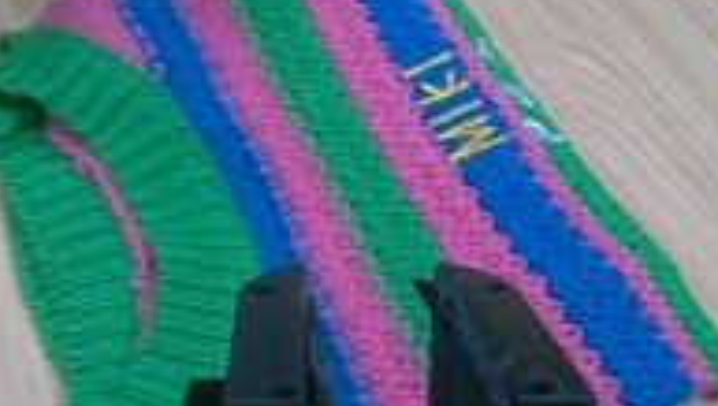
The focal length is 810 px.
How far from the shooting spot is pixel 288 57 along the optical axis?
20.7cm

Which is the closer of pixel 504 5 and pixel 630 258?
pixel 630 258

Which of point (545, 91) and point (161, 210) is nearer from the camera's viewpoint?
point (161, 210)

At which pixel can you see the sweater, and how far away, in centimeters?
[355,143], 19.3 centimeters

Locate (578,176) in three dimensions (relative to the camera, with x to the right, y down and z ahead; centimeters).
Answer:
(5.0, -0.6, 18.9)

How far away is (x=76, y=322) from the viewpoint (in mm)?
167

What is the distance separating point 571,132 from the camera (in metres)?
0.24

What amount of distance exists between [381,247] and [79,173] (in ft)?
0.24

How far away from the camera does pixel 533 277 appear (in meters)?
0.17

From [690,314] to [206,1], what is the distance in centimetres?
14.0

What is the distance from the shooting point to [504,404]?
2.94 inches

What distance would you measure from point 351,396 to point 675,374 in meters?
0.06

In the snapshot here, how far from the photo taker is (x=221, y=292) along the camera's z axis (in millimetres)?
168

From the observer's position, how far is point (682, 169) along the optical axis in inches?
9.34

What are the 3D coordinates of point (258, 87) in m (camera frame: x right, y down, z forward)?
(-0.025, -0.028, 0.201)

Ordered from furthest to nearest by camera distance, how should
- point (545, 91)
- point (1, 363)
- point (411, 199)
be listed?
point (545, 91), point (411, 199), point (1, 363)

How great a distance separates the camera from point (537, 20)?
0.27 metres

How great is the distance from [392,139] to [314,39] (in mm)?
37
